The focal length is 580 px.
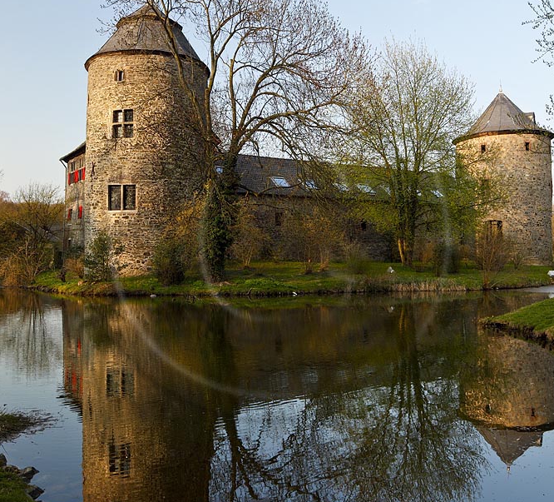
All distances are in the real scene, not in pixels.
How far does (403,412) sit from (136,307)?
13303 millimetres

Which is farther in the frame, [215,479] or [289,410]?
[289,410]

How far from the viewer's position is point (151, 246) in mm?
25977

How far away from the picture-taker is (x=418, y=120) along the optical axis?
92.1 ft

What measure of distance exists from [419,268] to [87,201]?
654 inches

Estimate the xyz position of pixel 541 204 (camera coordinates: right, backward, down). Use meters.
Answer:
(15.81, -35.07, -2.81)

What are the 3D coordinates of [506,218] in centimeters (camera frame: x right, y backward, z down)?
(1361, -3475, -195)

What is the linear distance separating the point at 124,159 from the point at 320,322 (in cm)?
1433

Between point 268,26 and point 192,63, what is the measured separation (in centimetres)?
583

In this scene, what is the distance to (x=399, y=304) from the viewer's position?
2069cm

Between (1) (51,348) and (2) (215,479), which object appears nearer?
(2) (215,479)

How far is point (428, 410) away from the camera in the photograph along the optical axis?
307 inches

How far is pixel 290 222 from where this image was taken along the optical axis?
99.5 feet

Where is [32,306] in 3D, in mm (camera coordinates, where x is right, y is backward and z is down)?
(-8761, -20579, 1984)

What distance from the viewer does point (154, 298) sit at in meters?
22.3

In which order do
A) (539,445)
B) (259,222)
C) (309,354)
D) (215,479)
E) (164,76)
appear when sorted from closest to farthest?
(215,479) < (539,445) < (309,354) < (164,76) < (259,222)

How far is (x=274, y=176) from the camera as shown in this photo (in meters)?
34.7

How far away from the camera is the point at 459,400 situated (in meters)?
8.31

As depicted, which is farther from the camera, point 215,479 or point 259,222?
point 259,222

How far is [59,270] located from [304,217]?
13.6 m

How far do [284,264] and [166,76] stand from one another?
10621mm

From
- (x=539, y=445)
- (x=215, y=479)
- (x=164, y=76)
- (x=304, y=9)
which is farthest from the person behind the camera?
(x=164, y=76)

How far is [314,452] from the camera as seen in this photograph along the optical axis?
6.28m
